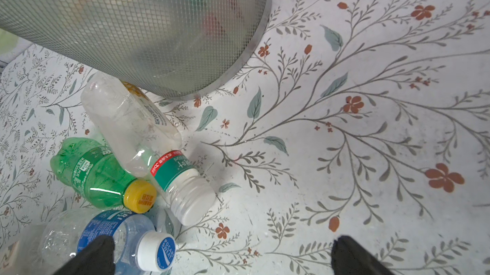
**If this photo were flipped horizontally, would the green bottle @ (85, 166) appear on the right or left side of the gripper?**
Right.

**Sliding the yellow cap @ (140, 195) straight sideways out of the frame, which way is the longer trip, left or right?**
Right.

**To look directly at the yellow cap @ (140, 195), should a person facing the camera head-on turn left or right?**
Right.

